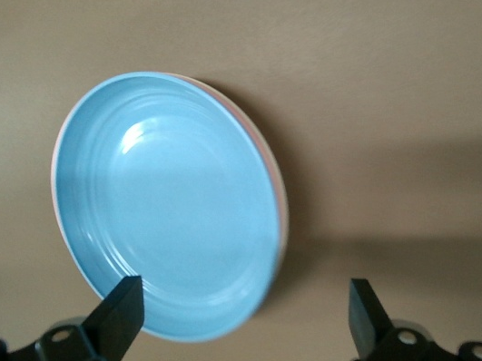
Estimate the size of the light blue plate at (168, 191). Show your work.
Actual size ≈ 19.4 cm
Edges: (109, 79), (233, 328)
Size in pixels = sqrt((233 - 109)^2 + (328 - 79)^2) = 278 px
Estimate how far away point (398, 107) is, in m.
0.224
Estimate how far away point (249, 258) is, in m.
0.254
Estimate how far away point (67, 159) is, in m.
0.287
